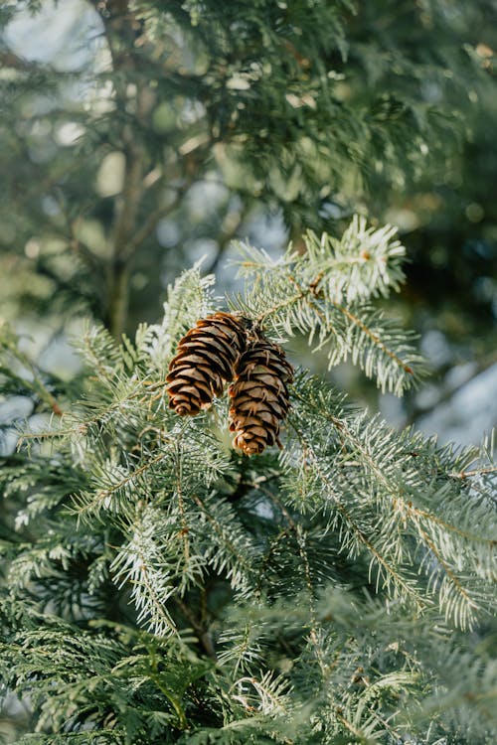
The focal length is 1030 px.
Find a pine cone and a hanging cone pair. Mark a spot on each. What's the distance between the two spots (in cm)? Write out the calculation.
Pine cone: at (259, 396), depth ≈ 62.8 cm
Hanging cone pair: at (225, 365), depth ≈ 62.5 cm
Offset across the image ≈ 2.9 cm
Depth offset = 62.8 - 62.5 = 0.3 cm
Straight-line distance = √(offset across the image² + depth offset²) = √(2.9² + 0.3²) = 2.9 cm
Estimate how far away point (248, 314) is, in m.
0.672
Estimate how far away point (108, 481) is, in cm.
65.2
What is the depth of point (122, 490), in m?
0.653
